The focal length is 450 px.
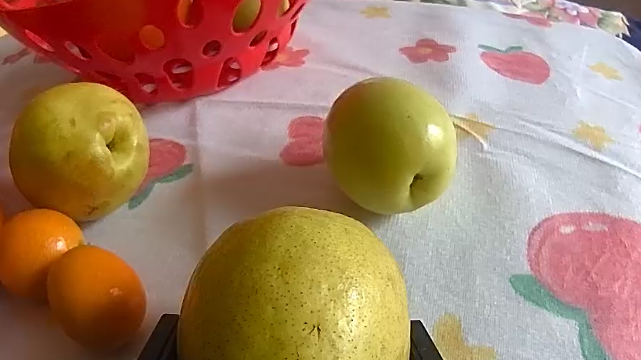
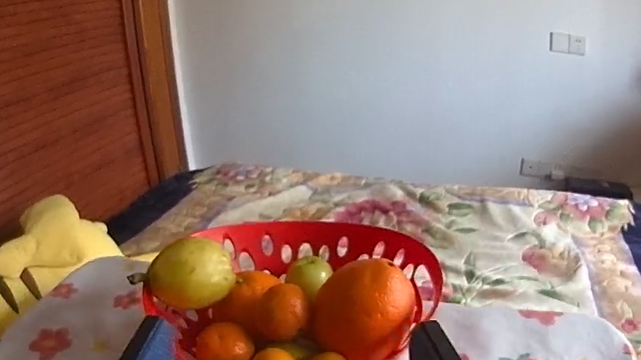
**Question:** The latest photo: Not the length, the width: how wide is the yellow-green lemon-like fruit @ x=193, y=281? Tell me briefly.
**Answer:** About 7.3 cm across.

